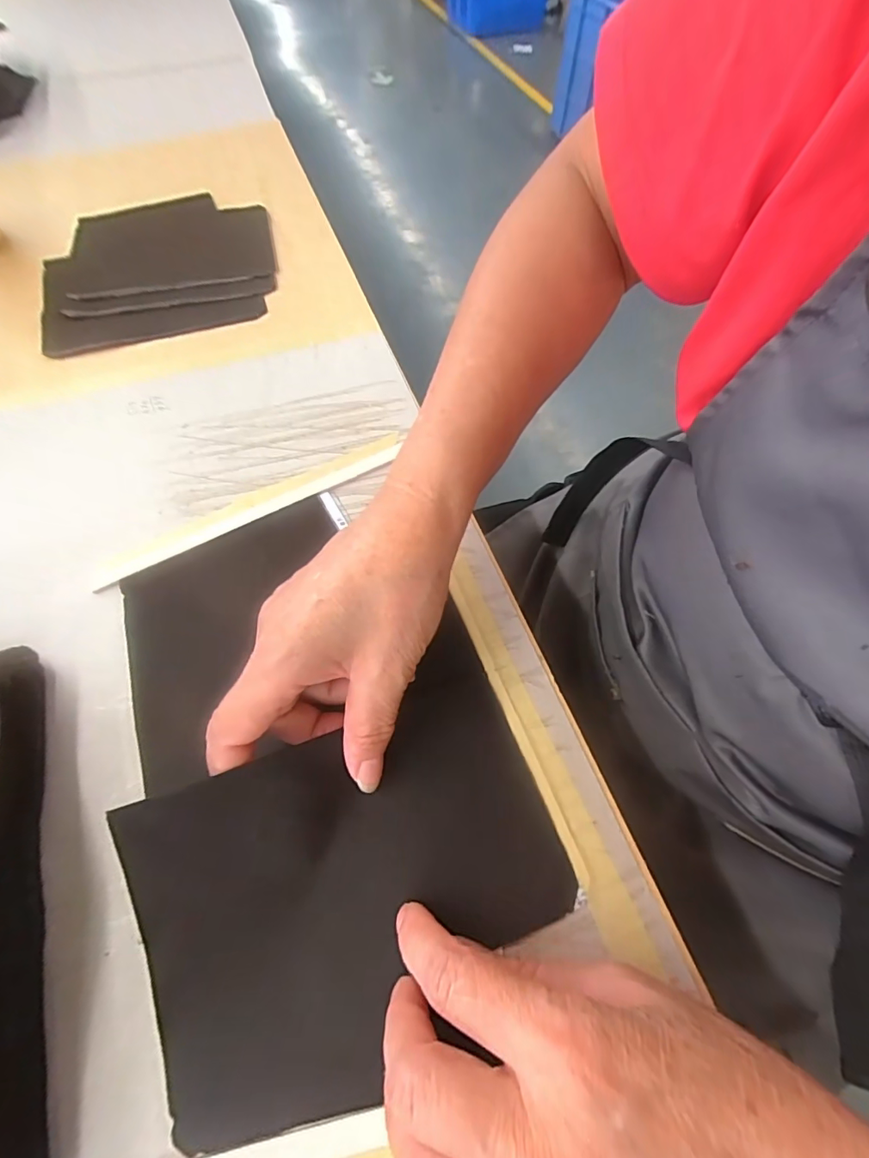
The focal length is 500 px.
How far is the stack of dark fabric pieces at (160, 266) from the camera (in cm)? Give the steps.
Edges: (42, 294), (274, 248)
Real size: about 20.8 cm
Size in pixels = sqrt((274 - 42)^2 + (294 - 248)^2) = 237 px
Distance from the camera = focal length * real size / size in pixels = 500 * 20.8 / 237 = 43.9 cm
